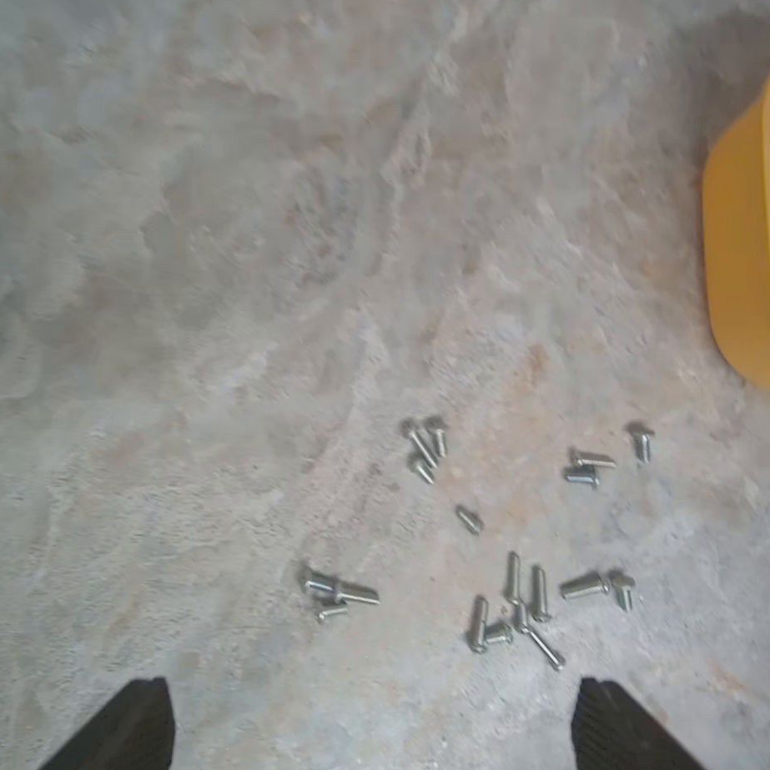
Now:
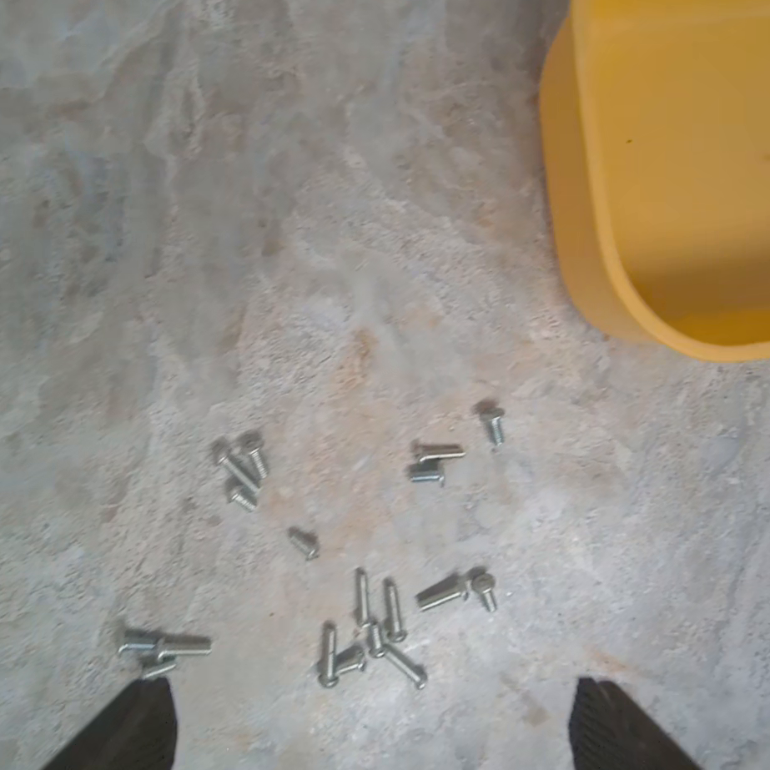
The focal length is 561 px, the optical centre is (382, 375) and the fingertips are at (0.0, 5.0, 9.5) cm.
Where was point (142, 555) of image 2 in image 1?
[330, 507]
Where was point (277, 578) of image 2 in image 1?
[441, 548]
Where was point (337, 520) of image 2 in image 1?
[498, 505]
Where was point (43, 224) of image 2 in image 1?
[293, 223]
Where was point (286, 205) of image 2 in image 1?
[486, 236]
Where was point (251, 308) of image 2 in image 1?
[447, 314]
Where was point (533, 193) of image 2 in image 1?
[689, 256]
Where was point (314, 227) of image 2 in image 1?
[506, 256]
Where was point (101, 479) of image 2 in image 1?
[306, 436]
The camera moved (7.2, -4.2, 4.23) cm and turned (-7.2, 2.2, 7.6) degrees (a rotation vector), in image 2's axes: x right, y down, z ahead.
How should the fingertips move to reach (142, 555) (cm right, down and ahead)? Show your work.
Same point in image 1: (330, 507)
Lens distortion: small
Corrected for the turn = (330, 507) rotated by (7.2, -2.2, -7.6) degrees = (323, 442)
Parallax in x = 323 − 142 = 181 px
Pixels from centre = 323 − 382 = -59 px
Depth = (focal length × move right − pixels from centre × move ahead) / parallax = (561 × 7.2 − (-59) × 4.23) / 181 = (4039.2 − (-249.57)) / 181 = 4288.77 / 181 = 23.7 cm
Right of the camera ≈ -10.1 cm
Down from the camera ≈ 7.1 cm
From the fingertips = (right, down, depth) − fingertips = (-10.1, 7.1, 23.7) − (0.0, 5.0, 9.5) = (-10.1, 2.1, 14.2) cm
Would closing now pinch that exact spot? no
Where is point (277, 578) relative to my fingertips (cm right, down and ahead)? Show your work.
Same point in image 1: (441, 548)
Lens distortion: small
Corrected for the turn = (441, 548) rotated by (7.2, -2.2, -7.6) degrees = (435, 465)
Parallax in x = 435 − 277 = 158 px
Pixels from centre = 435 − 382 = 53 px
Depth = (focal length × move right − pixels from centre × move ahead) / parallax = (561 × 7.2 − 53 × 4.23) / 158 = (4039.2 − 224.19) / 158 = 3815.01 / 158 = 24.1 cm
Right of the camera ≈ -4.5 cm
Down from the camera ≈ 8.2 cm
From the fingertips = (right, down, depth) − fingertips = (-4.5, 8.2, 24.1) − (0.0, 5.0, 9.5) = (-4.5, 3.2, 14.6) cm
Would closing now pinch that exact spot? no
